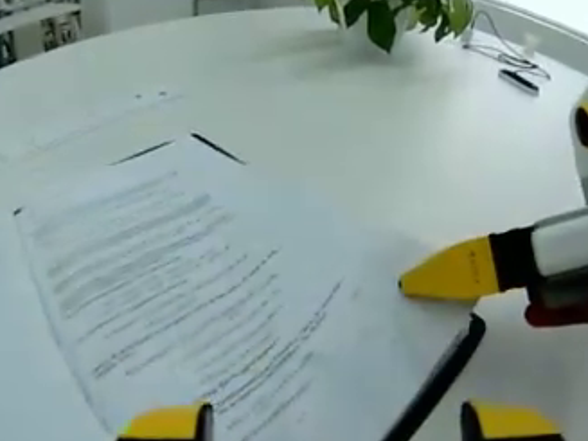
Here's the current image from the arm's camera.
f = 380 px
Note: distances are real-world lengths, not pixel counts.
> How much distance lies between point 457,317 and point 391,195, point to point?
14 centimetres
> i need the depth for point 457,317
20 centimetres
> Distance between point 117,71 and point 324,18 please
73 centimetres
